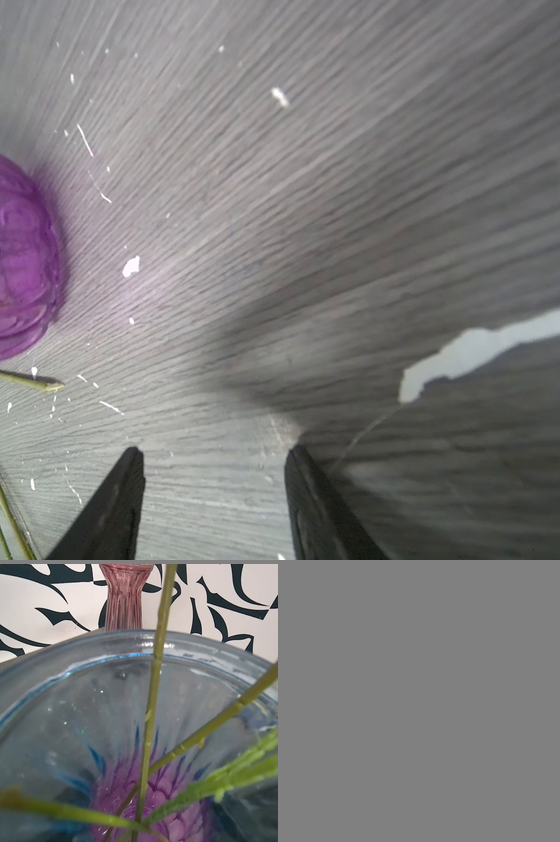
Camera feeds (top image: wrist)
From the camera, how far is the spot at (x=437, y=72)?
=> 0.07 m.
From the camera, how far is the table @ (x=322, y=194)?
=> 0.08 m.
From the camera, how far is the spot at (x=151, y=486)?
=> 0.14 m.
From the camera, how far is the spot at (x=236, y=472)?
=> 0.11 m.
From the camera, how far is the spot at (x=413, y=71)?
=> 0.07 m.
